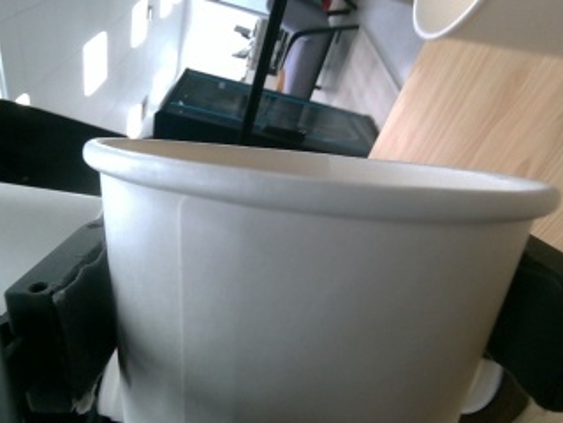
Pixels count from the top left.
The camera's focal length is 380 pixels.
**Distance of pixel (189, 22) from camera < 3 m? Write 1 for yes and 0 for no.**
0

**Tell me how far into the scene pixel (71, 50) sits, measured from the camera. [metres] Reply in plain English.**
Roughly 3.05 m from the viewpoint.

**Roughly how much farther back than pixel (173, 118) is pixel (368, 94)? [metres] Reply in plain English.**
Around 0.98 m, I think.

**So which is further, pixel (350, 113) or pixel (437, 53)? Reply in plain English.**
Pixel (350, 113), it's more distant.

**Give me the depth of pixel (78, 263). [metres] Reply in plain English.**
0.07 m or so.

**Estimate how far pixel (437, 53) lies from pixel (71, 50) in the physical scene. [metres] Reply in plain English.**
approx 3.45 m

